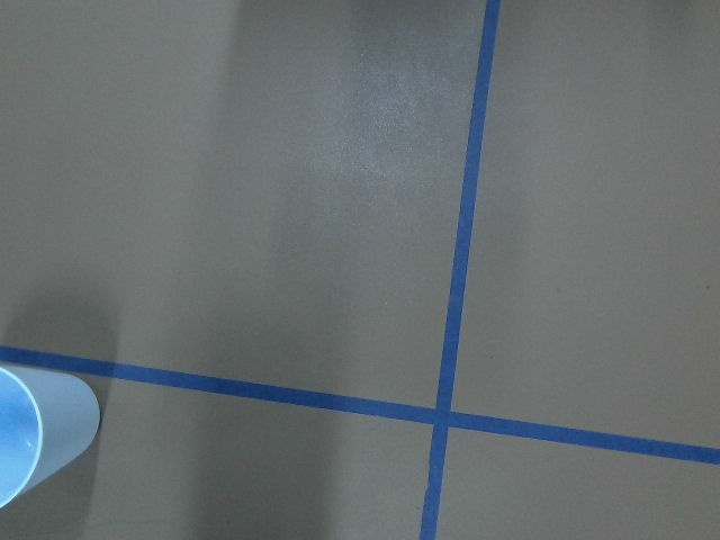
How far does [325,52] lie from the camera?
379 mm

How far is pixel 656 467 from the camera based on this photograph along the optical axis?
338mm

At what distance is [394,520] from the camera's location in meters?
0.333

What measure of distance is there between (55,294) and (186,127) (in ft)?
0.478

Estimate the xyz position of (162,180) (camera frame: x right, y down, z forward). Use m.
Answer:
(-0.139, -0.062, 0.365)

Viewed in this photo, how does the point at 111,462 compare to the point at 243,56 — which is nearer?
the point at 111,462

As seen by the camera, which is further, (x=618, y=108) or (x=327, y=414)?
(x=618, y=108)

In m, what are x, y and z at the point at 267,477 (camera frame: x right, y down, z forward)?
(-0.060, 0.136, 0.337)

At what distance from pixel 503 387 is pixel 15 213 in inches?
14.07

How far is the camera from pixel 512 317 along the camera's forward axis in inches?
13.87

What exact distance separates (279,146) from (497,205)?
159 millimetres

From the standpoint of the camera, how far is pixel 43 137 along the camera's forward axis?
0.370 metres

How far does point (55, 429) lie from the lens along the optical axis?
278mm

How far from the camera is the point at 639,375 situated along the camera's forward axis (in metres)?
0.347

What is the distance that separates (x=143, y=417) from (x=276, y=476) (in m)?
0.096

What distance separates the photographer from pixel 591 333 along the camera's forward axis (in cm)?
35.1

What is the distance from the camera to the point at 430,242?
0.359 m

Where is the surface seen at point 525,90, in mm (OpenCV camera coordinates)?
(120, -129, 375)

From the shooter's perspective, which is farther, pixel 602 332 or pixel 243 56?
pixel 243 56

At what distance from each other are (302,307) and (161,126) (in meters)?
0.165

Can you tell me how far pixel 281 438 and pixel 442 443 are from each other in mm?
106
